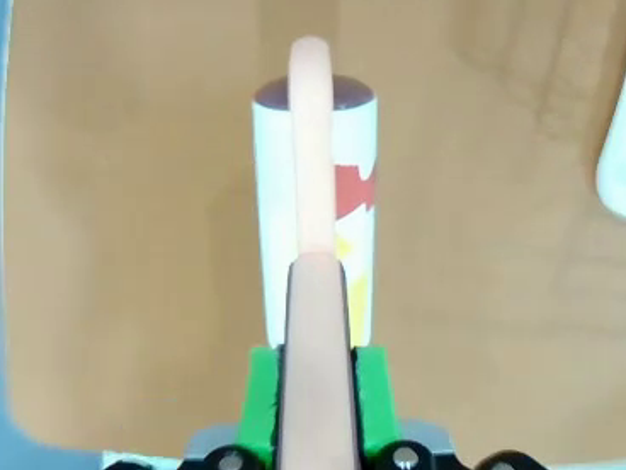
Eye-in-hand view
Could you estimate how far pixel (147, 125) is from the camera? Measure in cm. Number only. 32.7
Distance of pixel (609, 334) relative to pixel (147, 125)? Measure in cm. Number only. 37.3
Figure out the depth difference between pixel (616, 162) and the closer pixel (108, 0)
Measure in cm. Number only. 8.0
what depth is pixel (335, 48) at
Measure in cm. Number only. 32.4
